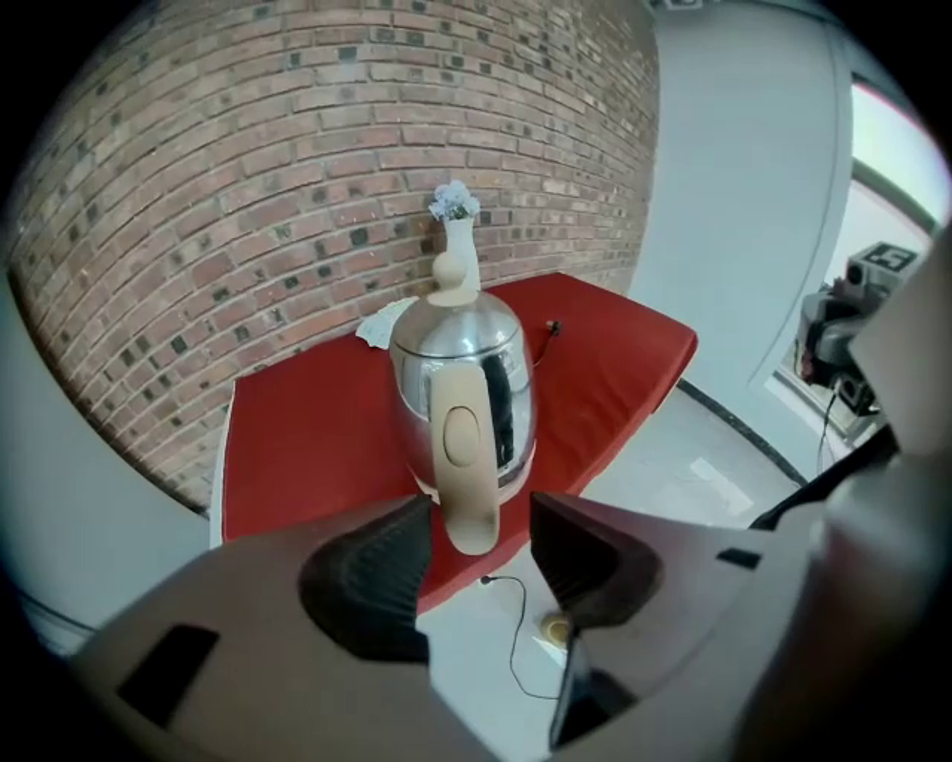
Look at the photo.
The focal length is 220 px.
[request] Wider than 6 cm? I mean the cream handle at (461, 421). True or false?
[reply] false
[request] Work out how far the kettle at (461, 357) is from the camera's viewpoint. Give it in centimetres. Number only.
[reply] 13.9
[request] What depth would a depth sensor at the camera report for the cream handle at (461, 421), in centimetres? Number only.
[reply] 10.9
